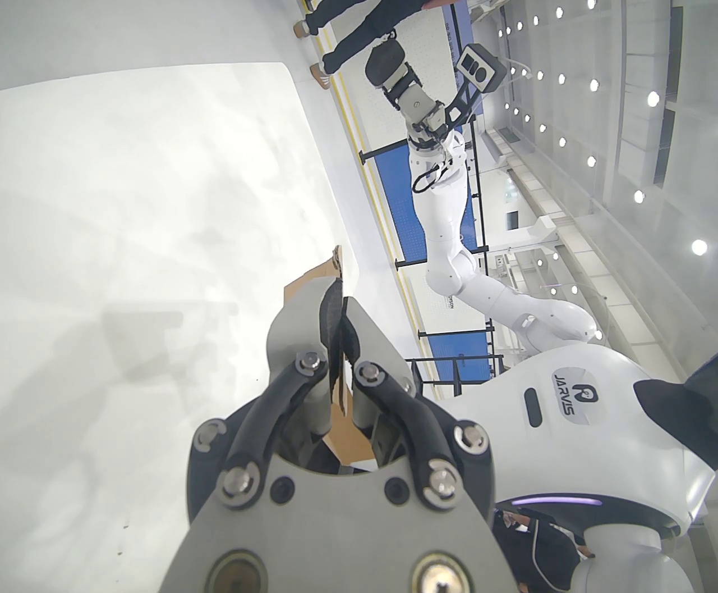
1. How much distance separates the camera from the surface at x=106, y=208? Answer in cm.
Approximately 24.9 centimetres.
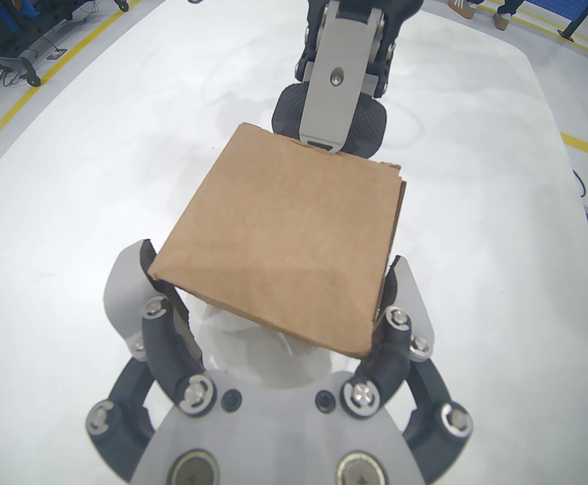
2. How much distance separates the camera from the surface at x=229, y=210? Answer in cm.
Approximately 9.3 centimetres.
